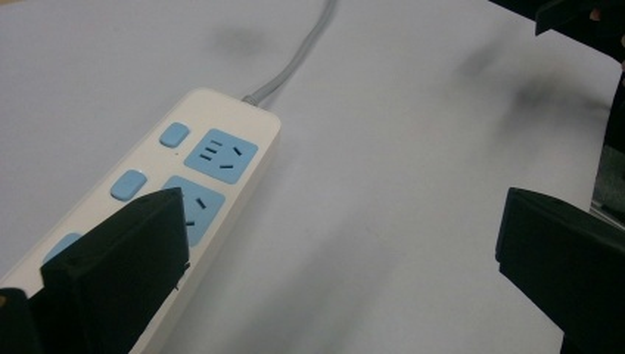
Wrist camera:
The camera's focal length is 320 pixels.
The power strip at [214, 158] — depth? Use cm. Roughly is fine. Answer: roughly 20 centimeters
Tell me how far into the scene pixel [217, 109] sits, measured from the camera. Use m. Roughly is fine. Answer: roughly 0.22 meters
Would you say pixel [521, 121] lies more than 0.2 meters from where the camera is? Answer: yes
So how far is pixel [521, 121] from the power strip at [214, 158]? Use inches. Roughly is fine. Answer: roughly 12 inches
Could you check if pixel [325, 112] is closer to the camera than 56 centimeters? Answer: yes
